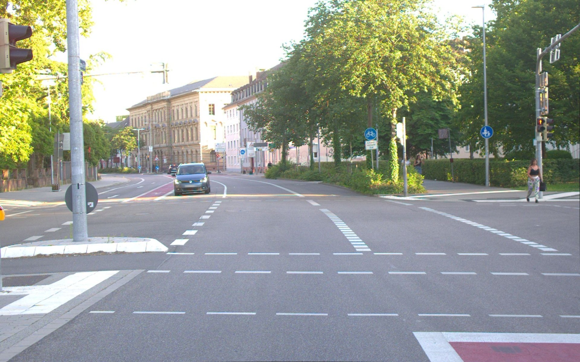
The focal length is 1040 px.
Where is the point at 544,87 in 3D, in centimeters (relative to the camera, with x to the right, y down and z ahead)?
(1154, -399, 4649)

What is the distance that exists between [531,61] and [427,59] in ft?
23.5

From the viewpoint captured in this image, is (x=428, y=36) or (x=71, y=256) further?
(x=428, y=36)

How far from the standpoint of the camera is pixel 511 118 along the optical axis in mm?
51324

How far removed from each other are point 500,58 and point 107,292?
1589 inches

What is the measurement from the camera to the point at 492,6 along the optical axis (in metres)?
49.1

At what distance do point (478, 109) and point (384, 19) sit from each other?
14.2 m

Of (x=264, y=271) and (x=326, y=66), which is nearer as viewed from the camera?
(x=264, y=271)

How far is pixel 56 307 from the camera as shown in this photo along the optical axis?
35.3 ft

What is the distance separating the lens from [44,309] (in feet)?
35.1

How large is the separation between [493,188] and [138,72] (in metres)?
16.8

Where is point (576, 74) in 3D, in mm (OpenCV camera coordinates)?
(13025, -4639, 46693)

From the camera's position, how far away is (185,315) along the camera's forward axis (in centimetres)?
1022

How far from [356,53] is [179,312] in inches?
1351

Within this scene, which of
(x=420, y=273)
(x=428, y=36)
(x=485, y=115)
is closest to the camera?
(x=420, y=273)

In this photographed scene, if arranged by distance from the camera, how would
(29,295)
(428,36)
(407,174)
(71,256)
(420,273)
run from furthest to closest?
(407,174), (428,36), (71,256), (420,273), (29,295)

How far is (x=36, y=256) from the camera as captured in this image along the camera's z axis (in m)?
17.4

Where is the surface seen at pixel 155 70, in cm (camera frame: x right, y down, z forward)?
(-560, -450, 4362)

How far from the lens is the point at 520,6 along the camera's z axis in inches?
2222

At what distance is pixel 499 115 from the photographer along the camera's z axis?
51.2 meters

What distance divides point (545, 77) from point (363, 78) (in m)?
9.67

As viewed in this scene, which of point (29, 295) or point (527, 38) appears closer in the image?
point (29, 295)

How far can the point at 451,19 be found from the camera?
43956 millimetres
